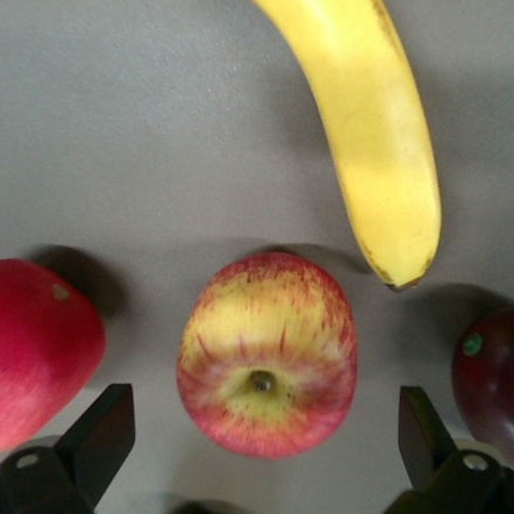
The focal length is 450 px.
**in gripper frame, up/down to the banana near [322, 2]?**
13.8cm up.

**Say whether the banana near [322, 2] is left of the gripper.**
No.

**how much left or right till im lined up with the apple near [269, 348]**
0.2cm right.

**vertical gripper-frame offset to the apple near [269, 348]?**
2.8cm up.

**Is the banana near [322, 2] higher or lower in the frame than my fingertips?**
Higher.

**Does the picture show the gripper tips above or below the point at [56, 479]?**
Above.

